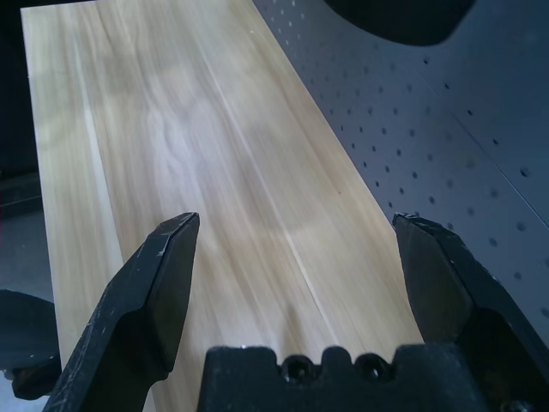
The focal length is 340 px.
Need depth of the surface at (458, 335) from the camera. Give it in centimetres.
~8.1 cm.
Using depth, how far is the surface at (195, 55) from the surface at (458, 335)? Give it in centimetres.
~41.2 cm.
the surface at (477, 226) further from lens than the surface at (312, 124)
No.
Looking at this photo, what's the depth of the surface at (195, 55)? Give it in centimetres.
~40.8 cm.
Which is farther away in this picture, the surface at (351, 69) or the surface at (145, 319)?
The surface at (351, 69).
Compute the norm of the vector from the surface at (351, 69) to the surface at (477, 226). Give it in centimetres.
~17.4 cm.
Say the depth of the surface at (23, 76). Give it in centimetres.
~72.3 cm.
